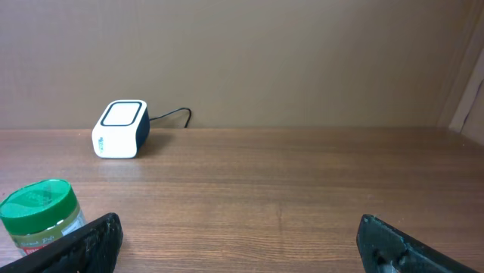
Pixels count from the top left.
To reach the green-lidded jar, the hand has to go left.
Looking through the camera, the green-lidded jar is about 9.8in away.
